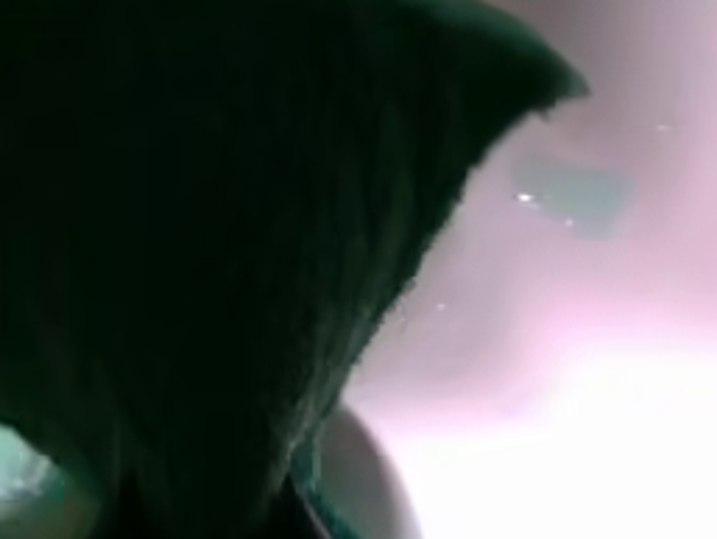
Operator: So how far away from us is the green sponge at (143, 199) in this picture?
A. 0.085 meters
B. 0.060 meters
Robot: A
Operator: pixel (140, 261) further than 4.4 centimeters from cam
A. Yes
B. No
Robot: A
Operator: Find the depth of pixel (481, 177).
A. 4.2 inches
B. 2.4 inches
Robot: A
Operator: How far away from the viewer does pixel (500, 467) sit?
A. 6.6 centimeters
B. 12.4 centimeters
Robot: B
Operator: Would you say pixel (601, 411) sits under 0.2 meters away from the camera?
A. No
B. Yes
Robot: B
